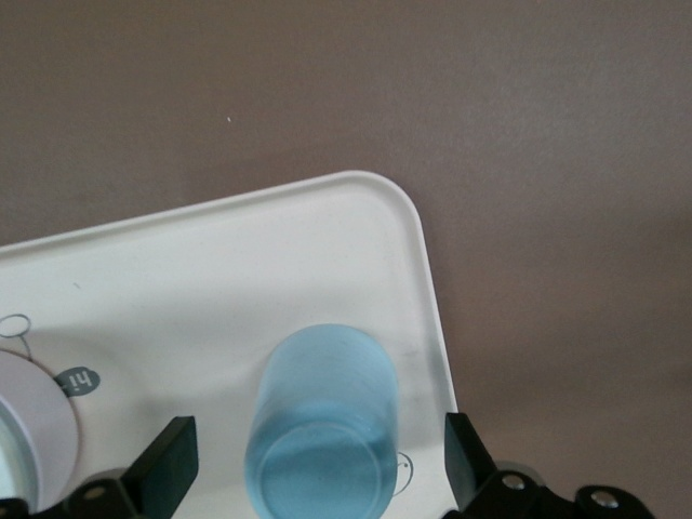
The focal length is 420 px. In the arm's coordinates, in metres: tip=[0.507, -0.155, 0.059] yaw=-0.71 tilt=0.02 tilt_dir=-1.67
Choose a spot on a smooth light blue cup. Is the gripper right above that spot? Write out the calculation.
Smooth light blue cup: pixel (320, 454)
Where the gripper would land: (323, 422)
Offset right in the picture ~ 0.000 m
Offset up in the picture ~ 0.003 m
Picture right, in the arm's axes = (cos(yaw), sin(yaw)) = (cos(-0.71), sin(-0.71)) = (0.758, -0.652)
Picture up, in the arm's axes = (-sin(yaw), cos(yaw)) = (0.652, 0.758)
Move = offset right * picture right + offset up * picture up = 0.000 * (0.758, -0.652) + 0.003 * (0.652, 0.758) = (0.002, 0.002) m
New position = tip + move = (0.507, -0.155) + (0.002, 0.002) = (0.509, -0.153) m
Distance to move = sqrt(0.002**2 + 0.002**2) = 0.003 m
Lined up (within 0.02 m)? 0.003 < 0.02, so yes
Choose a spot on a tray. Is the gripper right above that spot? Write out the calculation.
Tray: pixel (159, 313)
Where the gripper would land: (323, 422)
Offset right in the picture ~ -0.091 m
Offset up in the picture ~ 0.032 m
Picture right, in the arm's axes = (cos(yaw), sin(yaw)) = (cos(-0.71), sin(-0.71)) = (0.758, -0.652)
Picture up, in the arm's axes = (-sin(yaw), cos(yaw)) = (0.652, 0.758)
Move = offset right * picture right + offset up * picture up = -0.091 * (0.758, -0.652) + 0.032 * (0.652, 0.758) = (-0.048, 0.084) m
New position = tip + move = (0.507, -0.155) + (-0.048, 0.084) = (0.459, -0.071) m
Distance to move = sqrt((-0.048)**2 + 0.084**2) = 0.097 m
Lined up (within 0.02 m)? 0.097 >= 0.02, so no
